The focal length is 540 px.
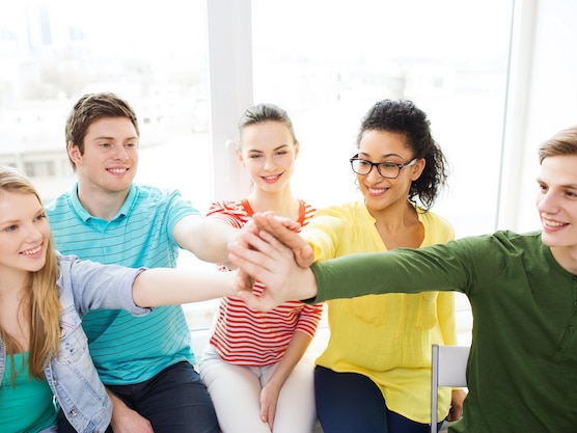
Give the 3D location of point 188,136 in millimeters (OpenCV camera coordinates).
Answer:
(-416, -332, 2227)

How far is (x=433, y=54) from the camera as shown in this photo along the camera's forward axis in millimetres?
2459

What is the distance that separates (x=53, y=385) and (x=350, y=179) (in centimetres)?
153

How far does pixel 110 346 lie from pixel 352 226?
843 millimetres

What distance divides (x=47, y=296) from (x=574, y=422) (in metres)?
1.38

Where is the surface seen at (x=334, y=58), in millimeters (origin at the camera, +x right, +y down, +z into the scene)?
(198, -679, 2322)

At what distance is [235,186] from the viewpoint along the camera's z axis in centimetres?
224

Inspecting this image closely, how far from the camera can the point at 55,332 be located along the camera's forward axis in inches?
55.2

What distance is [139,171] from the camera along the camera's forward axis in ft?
7.35

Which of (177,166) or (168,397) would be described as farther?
(177,166)

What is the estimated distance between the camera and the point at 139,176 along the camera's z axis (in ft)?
7.35

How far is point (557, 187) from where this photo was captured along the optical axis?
1.30 metres

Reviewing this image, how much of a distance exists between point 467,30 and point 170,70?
1.35 metres

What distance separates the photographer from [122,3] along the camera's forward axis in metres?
2.04

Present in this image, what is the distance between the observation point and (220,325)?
187cm

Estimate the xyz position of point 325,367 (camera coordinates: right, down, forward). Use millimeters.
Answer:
(115, 469, 1682)

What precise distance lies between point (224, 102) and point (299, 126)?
0.37m

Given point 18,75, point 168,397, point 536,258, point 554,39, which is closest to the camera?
point 536,258

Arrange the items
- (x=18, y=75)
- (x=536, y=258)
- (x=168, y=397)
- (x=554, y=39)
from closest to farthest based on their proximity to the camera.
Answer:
(x=536, y=258) < (x=168, y=397) < (x=18, y=75) < (x=554, y=39)

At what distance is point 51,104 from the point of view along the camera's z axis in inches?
80.6

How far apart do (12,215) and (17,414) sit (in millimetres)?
545

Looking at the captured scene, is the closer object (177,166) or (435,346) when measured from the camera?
(435,346)

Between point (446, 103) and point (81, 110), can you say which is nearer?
point (81, 110)
